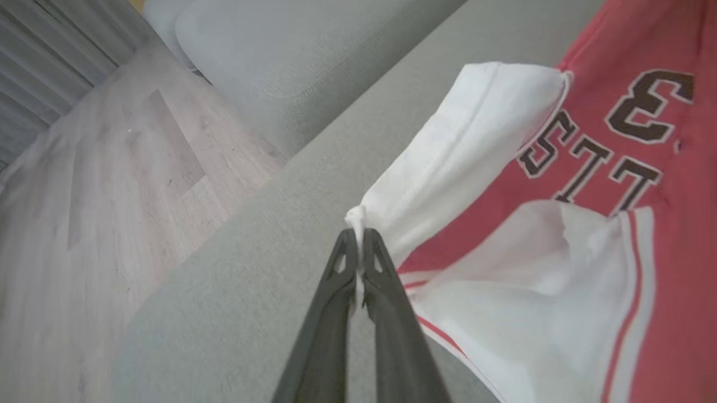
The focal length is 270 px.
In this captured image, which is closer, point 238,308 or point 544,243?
point 544,243

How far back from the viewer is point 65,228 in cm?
129.3

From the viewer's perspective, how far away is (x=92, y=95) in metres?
2.384

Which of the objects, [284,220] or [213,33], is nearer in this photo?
[284,220]

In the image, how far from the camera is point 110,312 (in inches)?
34.67

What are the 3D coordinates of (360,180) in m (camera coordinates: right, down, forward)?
(0.002, -0.032, 0.270)

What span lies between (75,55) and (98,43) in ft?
0.737

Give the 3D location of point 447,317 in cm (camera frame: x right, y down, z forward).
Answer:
(5.7, 6.6, 17.2)

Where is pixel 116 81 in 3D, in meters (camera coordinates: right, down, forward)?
(-2.118, -1.157, 2.296)

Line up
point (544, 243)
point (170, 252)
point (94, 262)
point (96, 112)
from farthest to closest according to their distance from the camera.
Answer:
point (96, 112) → point (94, 262) → point (170, 252) → point (544, 243)

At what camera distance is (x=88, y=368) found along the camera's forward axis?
0.795 meters

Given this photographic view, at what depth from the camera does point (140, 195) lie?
117.1cm

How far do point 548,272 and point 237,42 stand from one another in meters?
0.781

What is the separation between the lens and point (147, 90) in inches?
72.22

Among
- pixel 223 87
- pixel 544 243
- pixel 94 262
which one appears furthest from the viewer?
pixel 94 262

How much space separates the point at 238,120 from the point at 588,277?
129.1 centimetres

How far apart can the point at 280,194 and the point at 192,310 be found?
15.3 centimetres

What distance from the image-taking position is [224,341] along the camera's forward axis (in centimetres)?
24.3

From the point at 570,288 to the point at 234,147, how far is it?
115.7cm

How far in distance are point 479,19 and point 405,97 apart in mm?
152

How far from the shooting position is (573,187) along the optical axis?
18.6 cm

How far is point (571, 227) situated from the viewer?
173 millimetres

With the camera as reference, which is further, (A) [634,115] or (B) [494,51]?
(B) [494,51]
